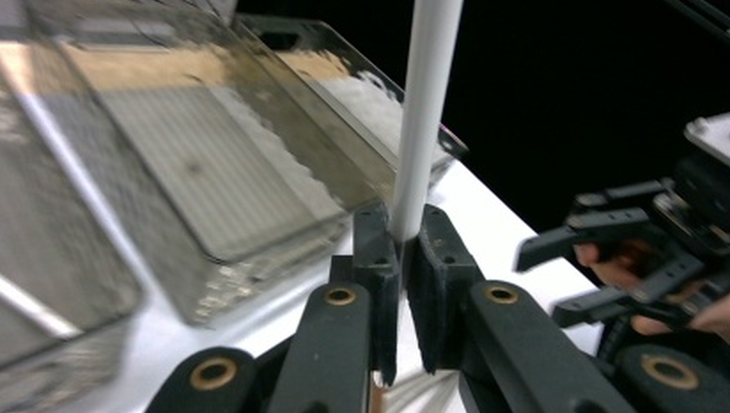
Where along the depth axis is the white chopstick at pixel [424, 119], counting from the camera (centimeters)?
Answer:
7.2
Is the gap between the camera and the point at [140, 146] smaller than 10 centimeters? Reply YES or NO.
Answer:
NO
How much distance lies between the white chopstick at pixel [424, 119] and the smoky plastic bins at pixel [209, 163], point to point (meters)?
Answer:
0.311
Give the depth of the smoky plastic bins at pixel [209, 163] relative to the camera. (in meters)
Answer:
0.344
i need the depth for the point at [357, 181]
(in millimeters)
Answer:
320
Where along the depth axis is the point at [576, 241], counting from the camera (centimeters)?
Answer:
25.3
